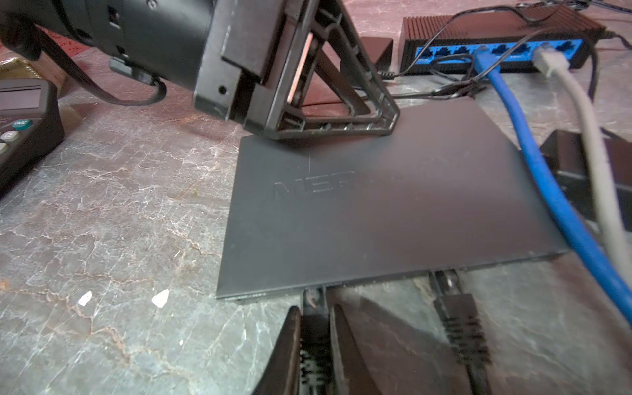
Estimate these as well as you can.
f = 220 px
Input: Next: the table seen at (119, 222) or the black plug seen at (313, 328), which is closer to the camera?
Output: the black plug
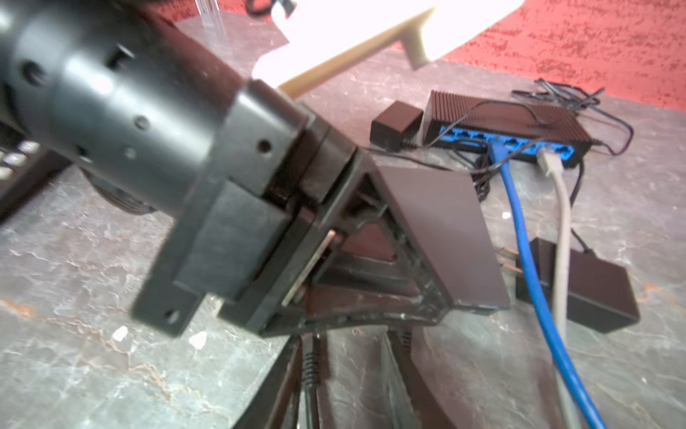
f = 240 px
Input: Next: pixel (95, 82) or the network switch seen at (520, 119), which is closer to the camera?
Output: pixel (95, 82)
